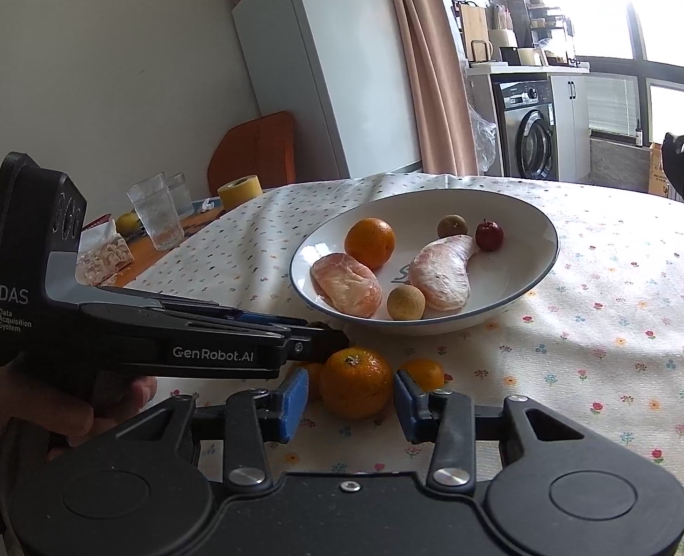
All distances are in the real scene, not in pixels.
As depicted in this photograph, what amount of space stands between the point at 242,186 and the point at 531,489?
0.627m

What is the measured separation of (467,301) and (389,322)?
0.257 ft

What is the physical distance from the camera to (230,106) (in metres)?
1.292

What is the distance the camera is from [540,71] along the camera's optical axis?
1.405 meters

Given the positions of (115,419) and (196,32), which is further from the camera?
(196,32)

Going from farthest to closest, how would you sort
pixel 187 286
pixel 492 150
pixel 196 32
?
pixel 492 150 > pixel 196 32 > pixel 187 286

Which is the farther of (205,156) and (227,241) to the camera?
(205,156)

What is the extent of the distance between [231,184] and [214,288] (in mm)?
349

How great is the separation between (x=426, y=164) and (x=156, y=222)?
982 mm

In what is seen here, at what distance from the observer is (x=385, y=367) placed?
0.172m

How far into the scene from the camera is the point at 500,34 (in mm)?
1547

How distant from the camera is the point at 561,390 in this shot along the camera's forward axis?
153 millimetres

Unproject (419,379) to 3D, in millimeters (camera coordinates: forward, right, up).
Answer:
(170, 39, -52)

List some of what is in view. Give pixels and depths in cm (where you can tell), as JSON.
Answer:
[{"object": "smaller orange", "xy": [422, 374]}, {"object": "large dimpled orange mandarin", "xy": [356, 381], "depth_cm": 16.6}]

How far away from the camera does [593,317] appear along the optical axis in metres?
0.187

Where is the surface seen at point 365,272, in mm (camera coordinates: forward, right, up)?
(252, 17, 4)

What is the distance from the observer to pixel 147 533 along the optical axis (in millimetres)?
36

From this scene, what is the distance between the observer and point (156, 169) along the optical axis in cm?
120.7
